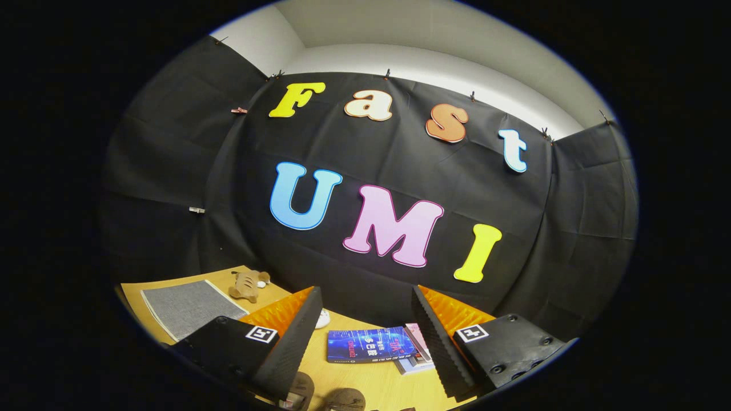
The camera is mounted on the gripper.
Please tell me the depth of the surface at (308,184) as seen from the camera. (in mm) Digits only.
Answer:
804
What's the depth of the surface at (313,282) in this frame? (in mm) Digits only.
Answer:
780
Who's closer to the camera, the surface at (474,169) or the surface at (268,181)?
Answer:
surface at (474,169)
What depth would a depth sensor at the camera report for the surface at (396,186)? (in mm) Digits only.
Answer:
760
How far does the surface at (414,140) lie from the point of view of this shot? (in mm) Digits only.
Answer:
758
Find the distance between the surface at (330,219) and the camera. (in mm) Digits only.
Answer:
783
